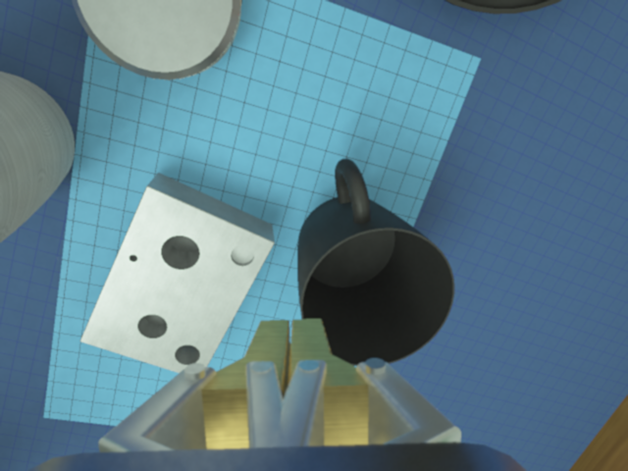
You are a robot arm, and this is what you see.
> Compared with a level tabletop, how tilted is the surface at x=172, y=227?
about 0°
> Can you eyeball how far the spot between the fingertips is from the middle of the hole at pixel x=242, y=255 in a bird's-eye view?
about 0.039 metres
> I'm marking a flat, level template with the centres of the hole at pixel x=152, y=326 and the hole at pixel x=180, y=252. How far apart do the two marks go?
about 0.058 metres
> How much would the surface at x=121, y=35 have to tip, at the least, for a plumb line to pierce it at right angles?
about 0°
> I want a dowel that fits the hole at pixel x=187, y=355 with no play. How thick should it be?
about 0.017 metres
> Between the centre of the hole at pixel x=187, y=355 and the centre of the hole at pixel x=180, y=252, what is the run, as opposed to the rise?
about 0.079 metres
